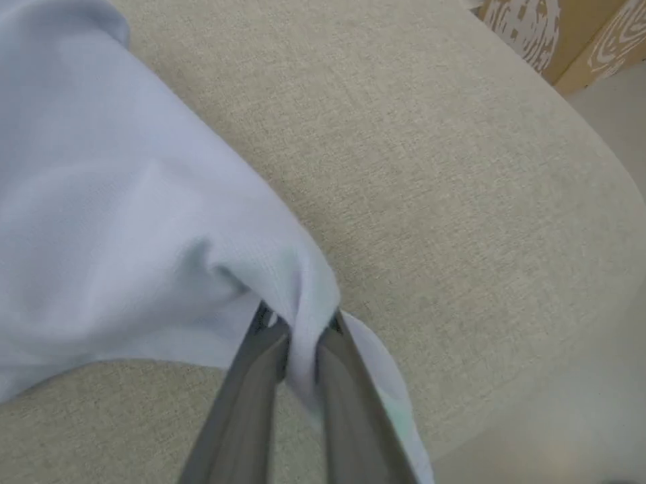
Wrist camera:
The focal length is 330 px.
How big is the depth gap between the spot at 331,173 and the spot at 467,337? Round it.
3 cm.

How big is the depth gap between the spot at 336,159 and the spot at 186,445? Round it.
6 cm.

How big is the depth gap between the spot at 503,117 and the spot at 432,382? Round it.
6 cm.

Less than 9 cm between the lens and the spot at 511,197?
Nope.

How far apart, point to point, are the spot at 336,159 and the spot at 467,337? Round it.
11 cm.

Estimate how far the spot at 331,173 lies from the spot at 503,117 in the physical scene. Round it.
12 cm.

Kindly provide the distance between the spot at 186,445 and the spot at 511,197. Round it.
21 cm.

